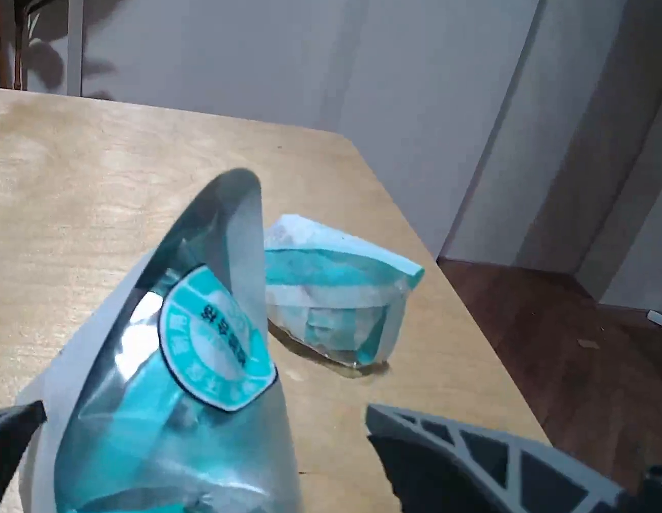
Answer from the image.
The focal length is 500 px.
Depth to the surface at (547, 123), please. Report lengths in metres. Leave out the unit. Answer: 1.881
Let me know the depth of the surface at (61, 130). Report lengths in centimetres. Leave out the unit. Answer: 37.0
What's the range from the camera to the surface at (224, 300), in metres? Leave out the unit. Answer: 0.128
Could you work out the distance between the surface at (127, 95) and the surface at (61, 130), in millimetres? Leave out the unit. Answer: 1272
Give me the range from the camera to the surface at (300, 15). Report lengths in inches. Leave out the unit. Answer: 59.0
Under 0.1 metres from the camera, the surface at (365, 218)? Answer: No.
